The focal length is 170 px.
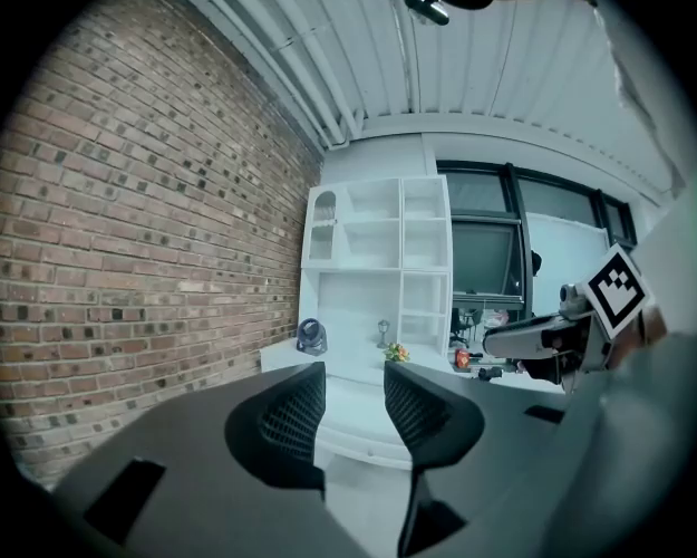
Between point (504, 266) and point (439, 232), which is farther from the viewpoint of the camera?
point (504, 266)

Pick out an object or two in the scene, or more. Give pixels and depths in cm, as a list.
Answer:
- drawer [356,420]: 53.5 cm

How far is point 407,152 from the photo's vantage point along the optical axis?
1354 mm

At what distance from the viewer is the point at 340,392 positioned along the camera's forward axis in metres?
0.72

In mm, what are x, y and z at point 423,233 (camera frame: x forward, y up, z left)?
(1163, 336, -552)

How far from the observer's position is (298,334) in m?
0.90

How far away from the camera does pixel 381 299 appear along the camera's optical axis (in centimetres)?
129.4

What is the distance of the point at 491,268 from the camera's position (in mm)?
1399

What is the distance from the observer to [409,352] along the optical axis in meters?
0.95

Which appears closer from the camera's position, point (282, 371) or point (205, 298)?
point (282, 371)

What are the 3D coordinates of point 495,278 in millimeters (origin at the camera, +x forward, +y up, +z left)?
(1391, 7, -1500)

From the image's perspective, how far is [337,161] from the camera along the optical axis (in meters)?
1.58

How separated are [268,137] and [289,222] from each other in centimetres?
63.2

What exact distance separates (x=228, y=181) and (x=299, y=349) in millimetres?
1003

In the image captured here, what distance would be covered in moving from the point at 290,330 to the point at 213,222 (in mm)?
950

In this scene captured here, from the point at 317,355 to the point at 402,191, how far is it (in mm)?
1131

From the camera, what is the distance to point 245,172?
80.2 centimetres

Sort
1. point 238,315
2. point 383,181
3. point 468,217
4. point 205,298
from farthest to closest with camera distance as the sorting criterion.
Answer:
1. point 468,217
2. point 383,181
3. point 238,315
4. point 205,298
